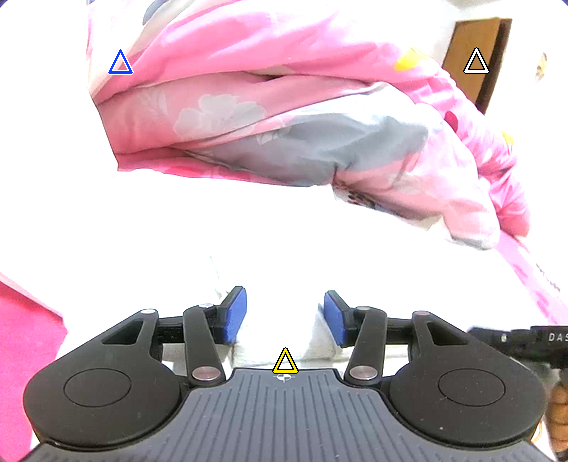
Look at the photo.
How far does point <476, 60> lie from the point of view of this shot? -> 56.5 inches.
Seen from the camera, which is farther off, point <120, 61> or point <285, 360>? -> Point <120, 61>.
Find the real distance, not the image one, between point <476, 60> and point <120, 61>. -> 99.1 inches.
